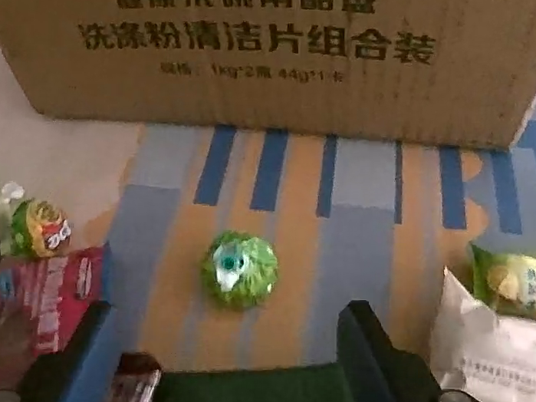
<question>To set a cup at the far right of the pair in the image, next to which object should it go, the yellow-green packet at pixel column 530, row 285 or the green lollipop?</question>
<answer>the yellow-green packet</answer>
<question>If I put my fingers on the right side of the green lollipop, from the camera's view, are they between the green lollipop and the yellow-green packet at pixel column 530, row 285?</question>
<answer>yes</answer>
